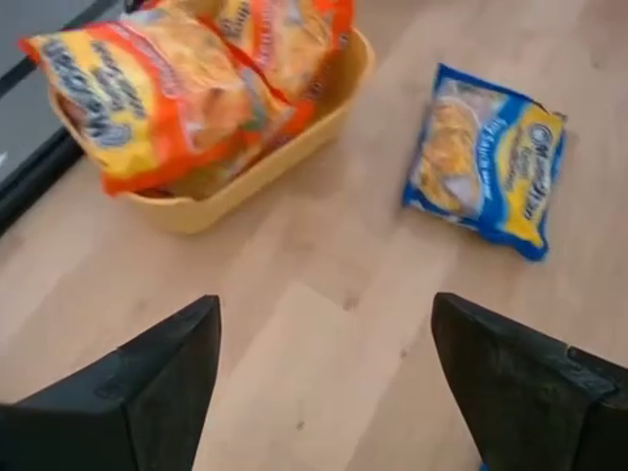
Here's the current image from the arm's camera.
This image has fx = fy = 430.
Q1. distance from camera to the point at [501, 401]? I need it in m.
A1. Approximately 0.078 meters.

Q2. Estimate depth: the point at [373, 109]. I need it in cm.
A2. The point at [373, 109] sits about 38.1 centimeters away.

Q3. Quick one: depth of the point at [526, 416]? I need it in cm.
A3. About 7.1 centimeters.

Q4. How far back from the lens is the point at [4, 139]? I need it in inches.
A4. About 51.9 inches from the camera.

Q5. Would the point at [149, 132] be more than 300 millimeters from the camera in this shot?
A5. No.

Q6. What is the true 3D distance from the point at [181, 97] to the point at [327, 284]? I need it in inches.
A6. Somewhere around 6.3 inches.

